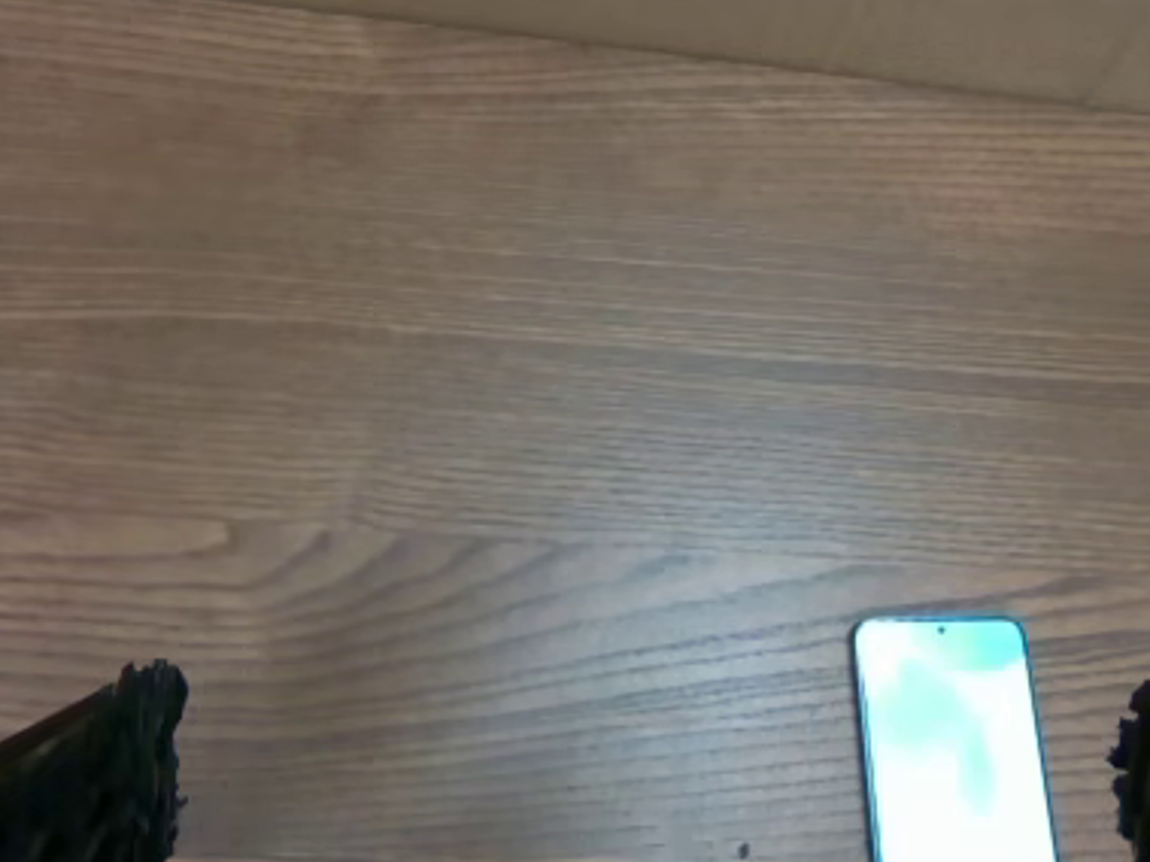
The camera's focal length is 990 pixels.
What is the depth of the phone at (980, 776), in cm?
41.9
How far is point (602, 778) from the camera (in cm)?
38.3
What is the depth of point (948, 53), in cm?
50.0
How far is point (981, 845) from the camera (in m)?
0.388
